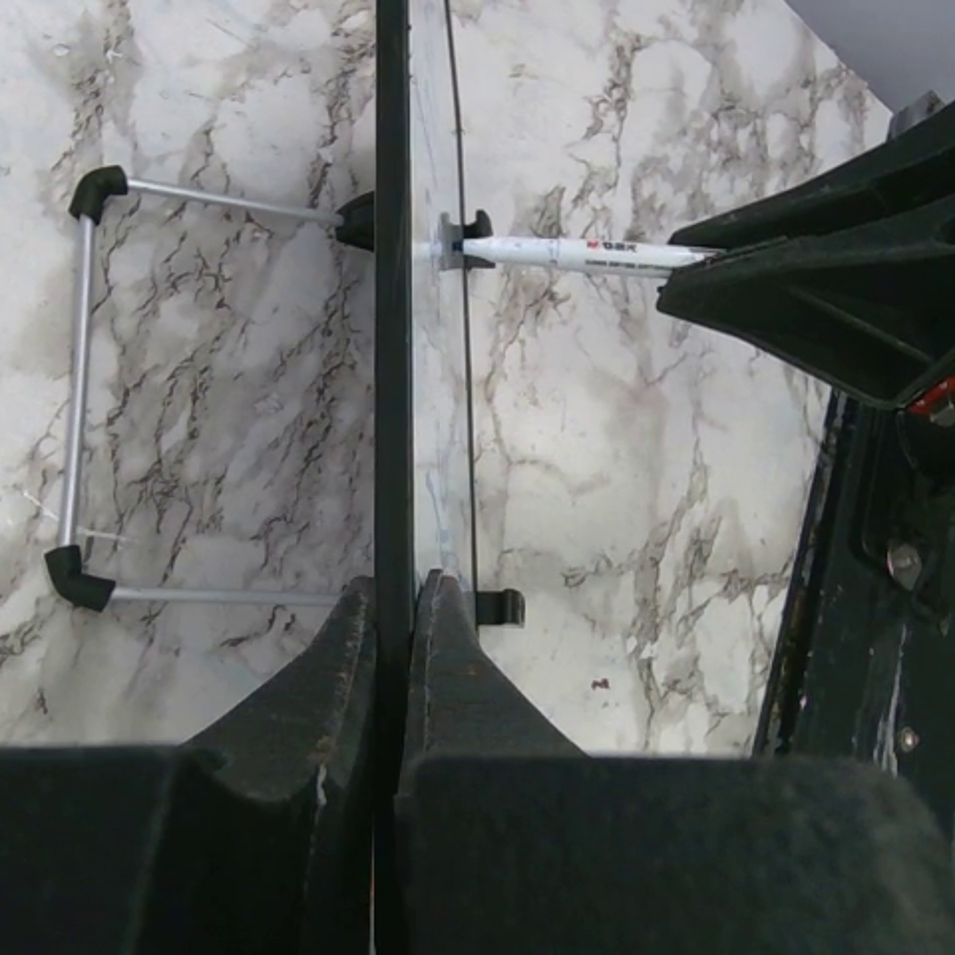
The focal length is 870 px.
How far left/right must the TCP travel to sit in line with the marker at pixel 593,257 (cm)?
5.3 cm to the right
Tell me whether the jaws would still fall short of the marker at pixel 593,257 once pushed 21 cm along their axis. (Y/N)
N
